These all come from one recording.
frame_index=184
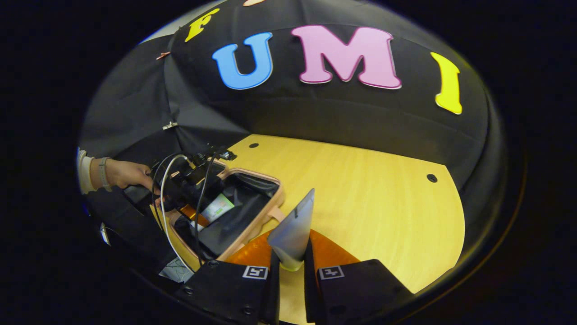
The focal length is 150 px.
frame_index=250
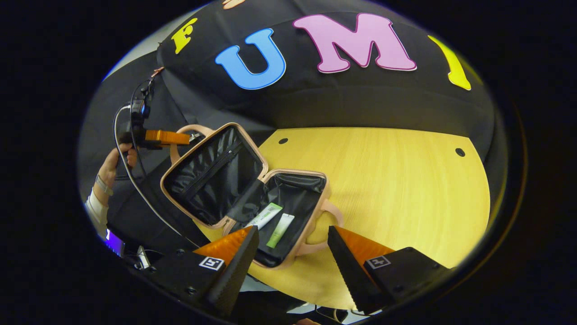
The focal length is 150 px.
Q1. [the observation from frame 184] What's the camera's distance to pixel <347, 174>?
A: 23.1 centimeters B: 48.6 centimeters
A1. B: 48.6 centimeters

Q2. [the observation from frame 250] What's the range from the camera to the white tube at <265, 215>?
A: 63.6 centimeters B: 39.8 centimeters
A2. B: 39.8 centimeters

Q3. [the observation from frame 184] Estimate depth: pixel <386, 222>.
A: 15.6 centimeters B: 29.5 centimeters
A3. B: 29.5 centimeters

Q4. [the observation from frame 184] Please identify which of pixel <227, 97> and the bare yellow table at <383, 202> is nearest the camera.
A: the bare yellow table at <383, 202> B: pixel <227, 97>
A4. A: the bare yellow table at <383, 202>

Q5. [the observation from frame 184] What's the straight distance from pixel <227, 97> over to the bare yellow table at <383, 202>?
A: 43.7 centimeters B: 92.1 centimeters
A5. B: 92.1 centimeters

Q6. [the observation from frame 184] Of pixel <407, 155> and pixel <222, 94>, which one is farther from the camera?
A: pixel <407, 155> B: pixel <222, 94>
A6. B: pixel <222, 94>

